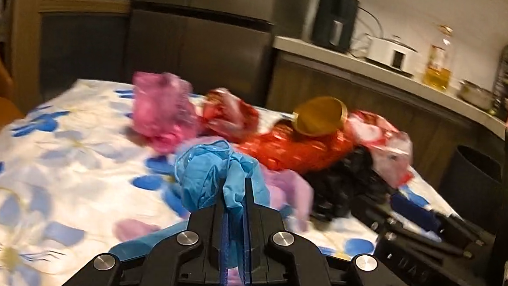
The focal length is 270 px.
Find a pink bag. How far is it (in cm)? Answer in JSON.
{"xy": [164, 110], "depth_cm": 33.2}
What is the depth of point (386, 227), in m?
0.133
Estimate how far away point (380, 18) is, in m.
1.298
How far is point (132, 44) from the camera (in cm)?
122.4
